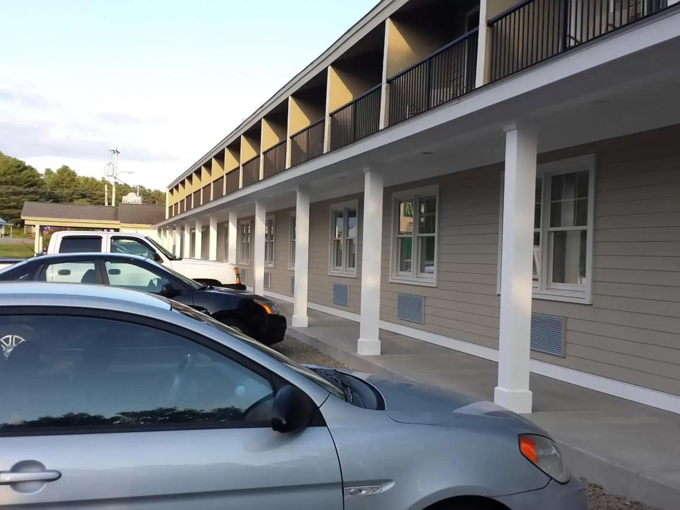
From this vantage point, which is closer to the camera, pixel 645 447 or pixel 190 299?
pixel 645 447

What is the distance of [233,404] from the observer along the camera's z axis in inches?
106

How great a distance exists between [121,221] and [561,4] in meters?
46.2

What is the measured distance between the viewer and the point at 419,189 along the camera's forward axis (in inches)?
487

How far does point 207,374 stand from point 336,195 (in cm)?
1369

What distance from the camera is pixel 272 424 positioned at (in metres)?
2.55

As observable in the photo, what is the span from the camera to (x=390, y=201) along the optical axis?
1350cm

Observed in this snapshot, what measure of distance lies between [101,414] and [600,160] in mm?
7057

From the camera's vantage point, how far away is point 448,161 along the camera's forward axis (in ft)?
33.8

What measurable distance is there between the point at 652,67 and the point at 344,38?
7286 millimetres

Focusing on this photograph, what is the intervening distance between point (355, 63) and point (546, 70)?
24.5ft

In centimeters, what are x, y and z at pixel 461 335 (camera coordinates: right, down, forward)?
(204, 135, 1074)

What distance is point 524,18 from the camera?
818cm

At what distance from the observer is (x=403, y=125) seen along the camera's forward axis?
8.66 metres

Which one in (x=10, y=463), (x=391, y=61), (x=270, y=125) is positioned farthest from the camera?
(x=270, y=125)

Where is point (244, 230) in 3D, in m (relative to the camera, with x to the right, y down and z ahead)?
(-3.87, -0.97, 25.98)

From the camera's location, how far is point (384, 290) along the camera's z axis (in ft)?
44.2

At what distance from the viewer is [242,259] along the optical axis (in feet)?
84.3

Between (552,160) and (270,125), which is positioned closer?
(552,160)

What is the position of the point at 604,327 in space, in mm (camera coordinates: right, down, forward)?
(3210, 876, 7713)

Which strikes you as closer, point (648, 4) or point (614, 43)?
point (614, 43)

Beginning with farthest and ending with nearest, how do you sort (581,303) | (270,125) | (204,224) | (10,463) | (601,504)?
(204,224) → (270,125) → (581,303) → (601,504) → (10,463)

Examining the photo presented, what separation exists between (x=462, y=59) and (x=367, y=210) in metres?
3.01
